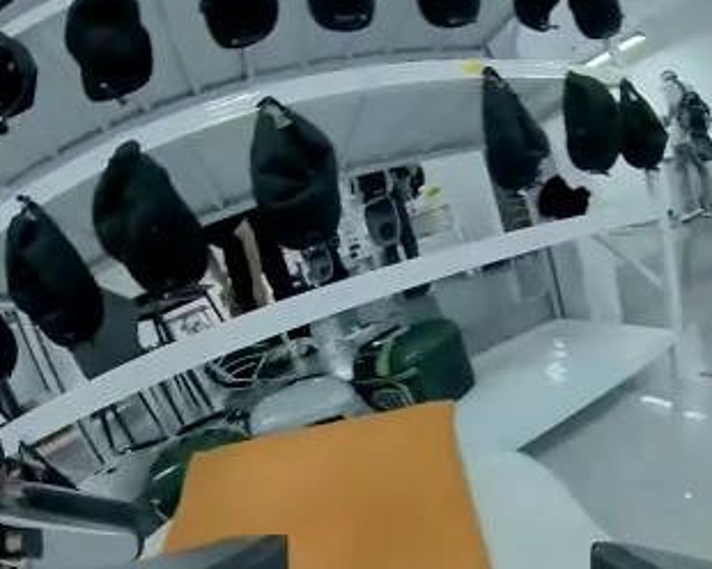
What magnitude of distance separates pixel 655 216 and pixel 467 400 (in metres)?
0.831

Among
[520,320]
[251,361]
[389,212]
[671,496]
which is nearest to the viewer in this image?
[671,496]

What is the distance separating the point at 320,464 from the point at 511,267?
347.5 centimetres

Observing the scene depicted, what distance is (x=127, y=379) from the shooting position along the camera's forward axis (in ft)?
1.884

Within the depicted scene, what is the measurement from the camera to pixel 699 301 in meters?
1.361

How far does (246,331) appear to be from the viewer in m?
0.619

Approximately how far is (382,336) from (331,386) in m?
0.274

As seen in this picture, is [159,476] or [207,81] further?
[207,81]

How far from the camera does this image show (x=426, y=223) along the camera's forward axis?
3.482m

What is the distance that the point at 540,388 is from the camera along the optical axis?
88.5cm

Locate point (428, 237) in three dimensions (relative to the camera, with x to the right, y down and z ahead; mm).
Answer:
(726, -497, 3596)

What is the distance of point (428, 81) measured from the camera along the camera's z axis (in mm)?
708

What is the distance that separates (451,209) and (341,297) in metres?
2.967

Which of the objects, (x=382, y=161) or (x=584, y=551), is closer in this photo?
(x=584, y=551)

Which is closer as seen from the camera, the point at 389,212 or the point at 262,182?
the point at 262,182

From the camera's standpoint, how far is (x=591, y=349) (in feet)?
3.270

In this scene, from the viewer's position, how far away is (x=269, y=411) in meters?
0.857

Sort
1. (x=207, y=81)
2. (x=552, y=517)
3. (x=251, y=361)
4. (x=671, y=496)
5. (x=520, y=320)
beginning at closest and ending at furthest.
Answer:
(x=552, y=517), (x=671, y=496), (x=207, y=81), (x=520, y=320), (x=251, y=361)

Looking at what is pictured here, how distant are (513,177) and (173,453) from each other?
101.5cm

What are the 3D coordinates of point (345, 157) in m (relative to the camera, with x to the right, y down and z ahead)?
(-0.040, -0.410, 1.154)

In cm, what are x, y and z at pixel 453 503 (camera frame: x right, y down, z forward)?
(12.1, 28.3, 38.0)

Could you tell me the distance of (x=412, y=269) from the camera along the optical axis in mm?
680

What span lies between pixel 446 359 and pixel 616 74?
1.011 meters
